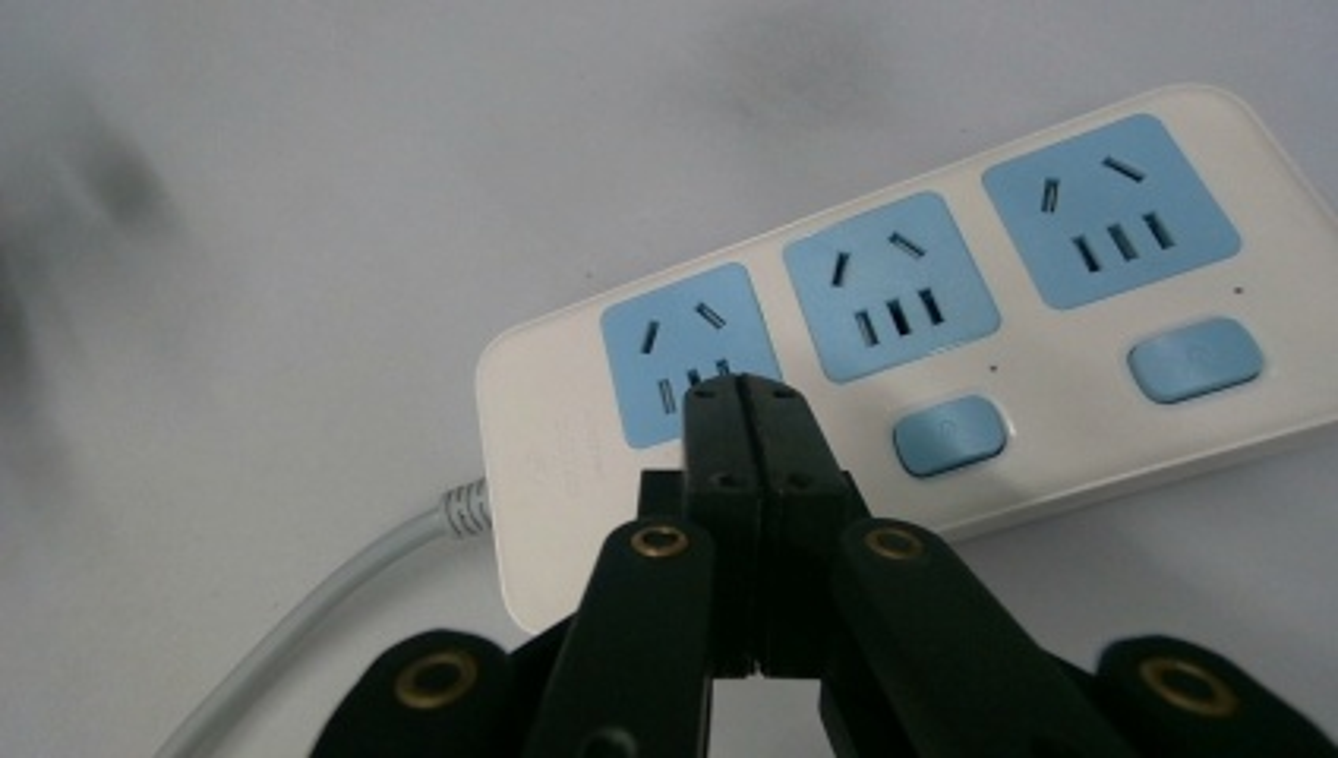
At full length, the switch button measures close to 1.9 cm.
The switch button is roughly 1.1 cm across.
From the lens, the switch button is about 12.2 cm away.
